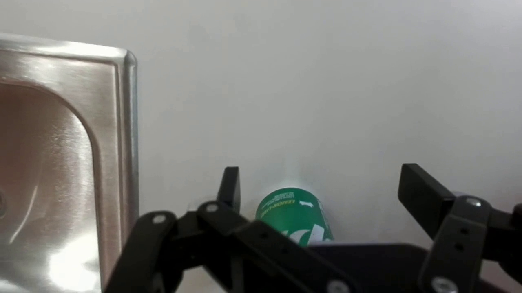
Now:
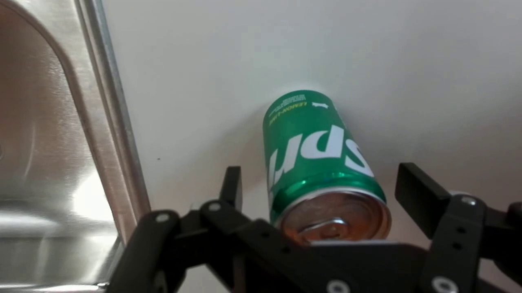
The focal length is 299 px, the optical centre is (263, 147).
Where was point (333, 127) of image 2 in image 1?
[315, 226]
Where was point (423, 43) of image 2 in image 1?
[394, 159]
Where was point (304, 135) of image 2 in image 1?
[289, 231]
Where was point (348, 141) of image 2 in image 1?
[327, 240]
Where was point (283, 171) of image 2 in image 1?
hidden
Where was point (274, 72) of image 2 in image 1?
[269, 170]
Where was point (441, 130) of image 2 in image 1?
[416, 232]
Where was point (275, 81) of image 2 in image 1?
[270, 178]
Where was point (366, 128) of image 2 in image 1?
[347, 225]
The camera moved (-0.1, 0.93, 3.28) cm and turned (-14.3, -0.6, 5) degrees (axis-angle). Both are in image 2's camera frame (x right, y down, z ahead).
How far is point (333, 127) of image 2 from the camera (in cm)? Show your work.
In image 1: (315, 226)
Lens distortion: small
Corrected for the turn = (315, 226) rotated by (14.3, 0.6, -5) degrees = (320, 145)
Disparity in y = 145 - 127 = 18 px
Pixels from centre = 145 - 147 = -2 px
Depth = (focal length * move down - pixels from centre * move ahead) / disparity = (299 * 0.93 - (-2) * 3.28) / 18 = (278.07 - (-6.56)) / 18 = 284.63 / 18 = 15.8 cm
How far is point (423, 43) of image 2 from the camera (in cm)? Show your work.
In image 1: (394, 159)
Lens distortion: small
Corrected for the turn = (394, 159) rotated by (14.3, 0.6, -5) degrees = (399, 71)
Disparity in y = 71 - 43 = 28 px
Pixels from centre = 71 - 147 = -76 px
Depth = (focal length * move down - pixels from centre * move ahead) / disparity = (299 * 0.93 - (-76) * 3.28) / 28 = (278.07 - (-249.28)) / 28 = 527.35 / 28 = 18.8 cm
